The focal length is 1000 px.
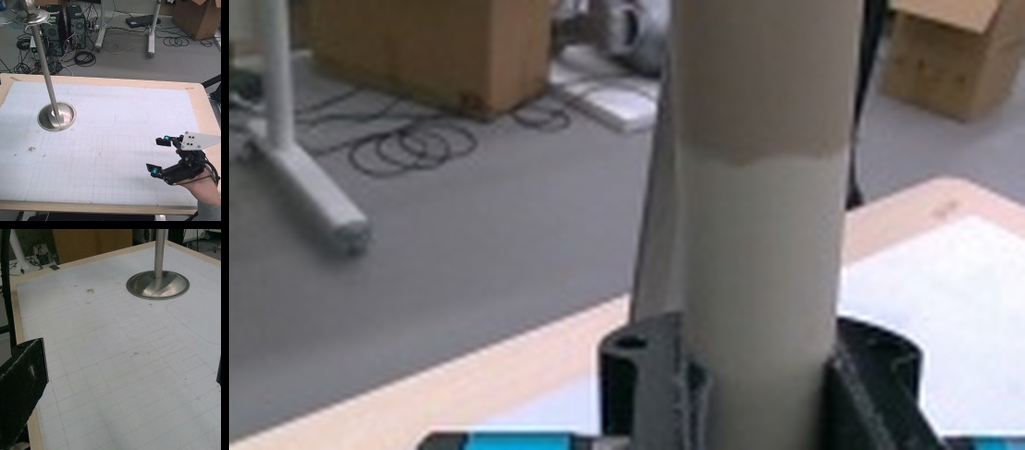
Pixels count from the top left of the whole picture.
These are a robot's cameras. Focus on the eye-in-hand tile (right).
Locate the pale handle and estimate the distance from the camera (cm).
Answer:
(760,373), 9.2 cm

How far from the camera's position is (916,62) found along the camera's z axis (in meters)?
2.988

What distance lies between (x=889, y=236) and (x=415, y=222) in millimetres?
1406

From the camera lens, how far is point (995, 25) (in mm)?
2850

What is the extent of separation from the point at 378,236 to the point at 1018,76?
2.380 m

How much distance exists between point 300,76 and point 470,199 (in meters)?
0.770

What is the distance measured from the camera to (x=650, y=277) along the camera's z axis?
243 millimetres

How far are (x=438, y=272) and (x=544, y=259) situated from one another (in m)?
0.208

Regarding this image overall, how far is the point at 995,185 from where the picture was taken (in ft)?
8.506

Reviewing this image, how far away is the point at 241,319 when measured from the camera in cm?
166.4

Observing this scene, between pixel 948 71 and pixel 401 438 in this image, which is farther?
pixel 948 71

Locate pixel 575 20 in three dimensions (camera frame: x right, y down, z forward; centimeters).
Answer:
(-13.8, -55.7, 286.9)

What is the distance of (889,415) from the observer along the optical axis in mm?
84

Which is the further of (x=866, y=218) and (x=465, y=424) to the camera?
(x=866, y=218)

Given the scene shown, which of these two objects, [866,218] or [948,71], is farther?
[948,71]

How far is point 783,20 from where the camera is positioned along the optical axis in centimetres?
8.3

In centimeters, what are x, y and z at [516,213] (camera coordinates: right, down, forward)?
(-23.0, -1.9, 212.5)

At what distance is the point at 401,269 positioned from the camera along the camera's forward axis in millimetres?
1873
